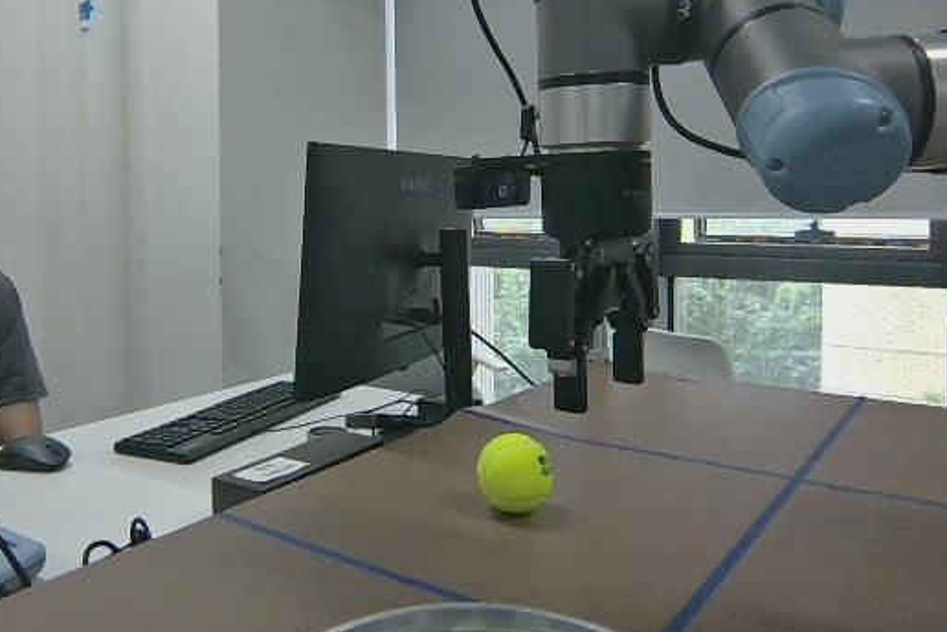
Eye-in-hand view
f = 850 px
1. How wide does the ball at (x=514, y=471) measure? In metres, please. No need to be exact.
Roughly 0.06 metres.
